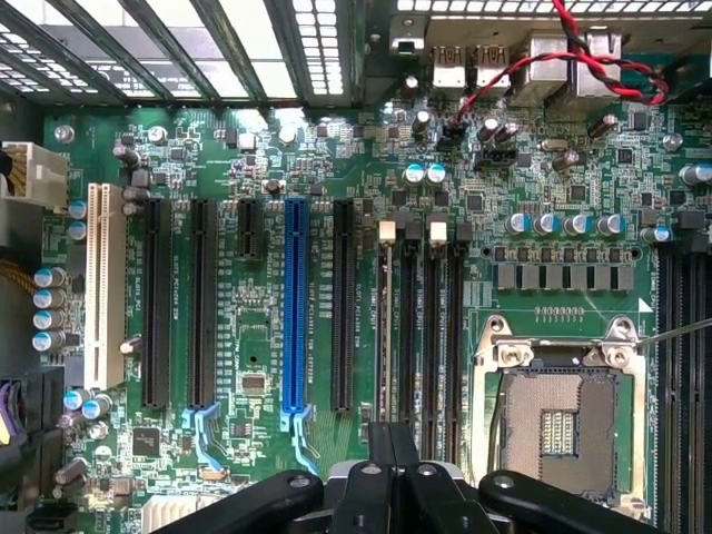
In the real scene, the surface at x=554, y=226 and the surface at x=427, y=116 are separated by 0.07 m, point to point.
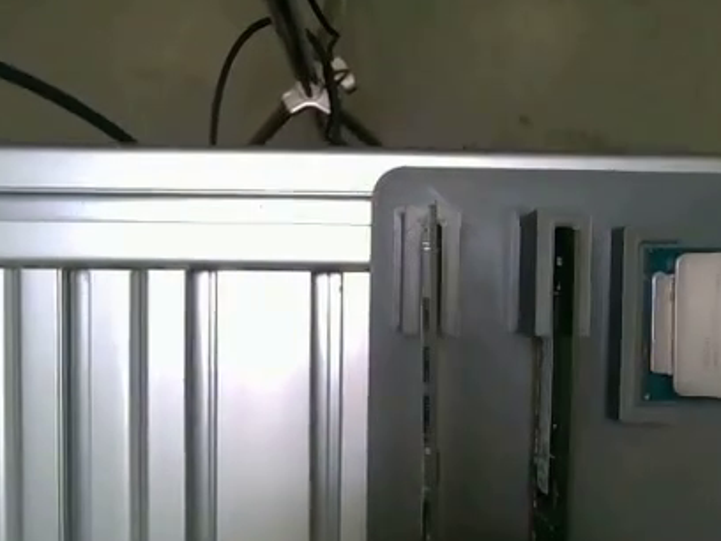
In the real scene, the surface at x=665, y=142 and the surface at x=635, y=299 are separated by 0.98 m, point to point.
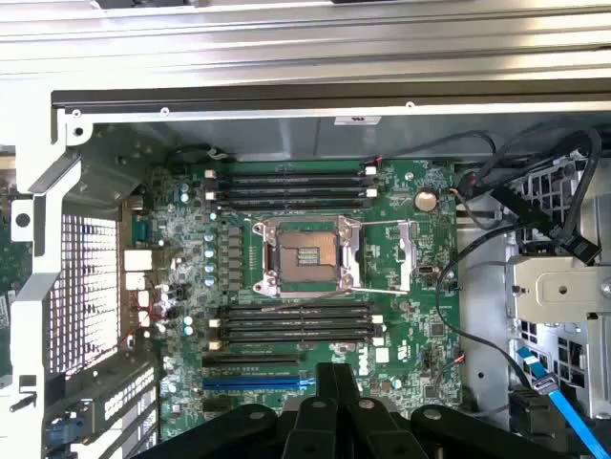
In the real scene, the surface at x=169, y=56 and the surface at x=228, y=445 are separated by 0.39 m, point to point.
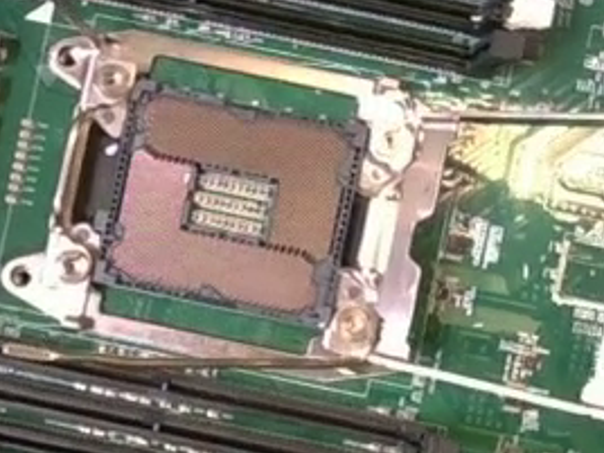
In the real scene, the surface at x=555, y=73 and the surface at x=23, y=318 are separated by 0.15 m, point to point.
